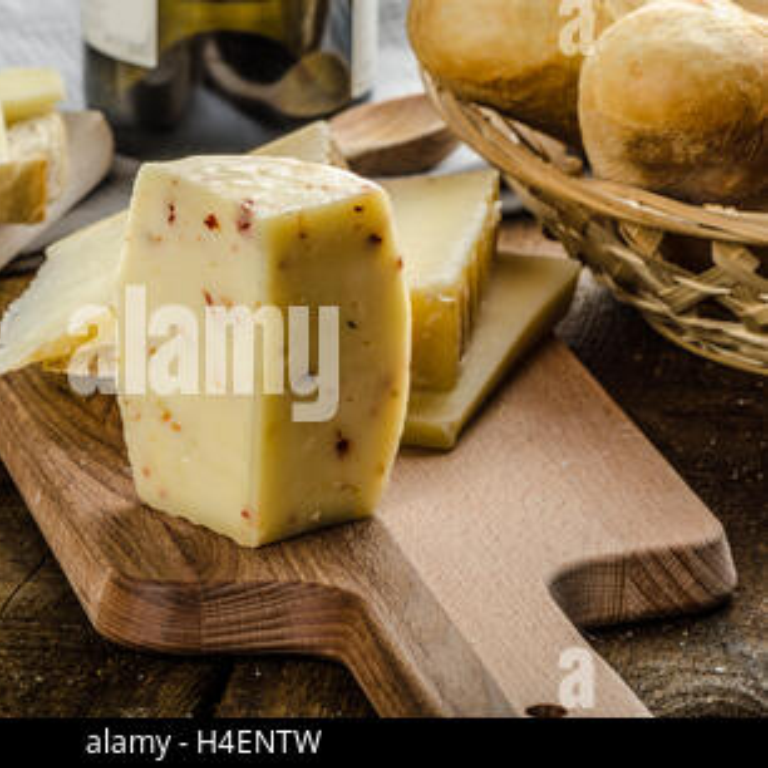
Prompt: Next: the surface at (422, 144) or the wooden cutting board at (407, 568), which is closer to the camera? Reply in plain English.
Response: Out of the surface at (422, 144) and the wooden cutting board at (407, 568), closest to the camera is the wooden cutting board at (407, 568).

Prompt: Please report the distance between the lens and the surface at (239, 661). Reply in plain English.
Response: In camera coordinates, the surface at (239, 661) has a depth of 48.1 cm.

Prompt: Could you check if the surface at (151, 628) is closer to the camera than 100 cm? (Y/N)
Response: Y

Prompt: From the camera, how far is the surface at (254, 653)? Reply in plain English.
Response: Relative to the camera, the surface at (254, 653) sits at a depth of 48.1 cm.

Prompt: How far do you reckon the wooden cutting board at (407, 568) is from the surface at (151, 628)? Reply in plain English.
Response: The wooden cutting board at (407, 568) and the surface at (151, 628) are 5.4 cm apart.

